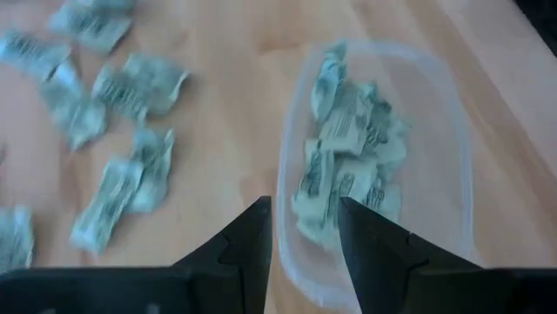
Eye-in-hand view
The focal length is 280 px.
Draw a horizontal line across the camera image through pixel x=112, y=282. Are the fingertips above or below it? above
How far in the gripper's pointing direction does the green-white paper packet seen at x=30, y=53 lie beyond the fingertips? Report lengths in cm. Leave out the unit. 12.0
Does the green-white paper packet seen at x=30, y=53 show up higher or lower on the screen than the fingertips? higher
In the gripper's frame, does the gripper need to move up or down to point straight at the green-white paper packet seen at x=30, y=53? up
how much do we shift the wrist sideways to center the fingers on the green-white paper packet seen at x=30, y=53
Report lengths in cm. 19.3 left
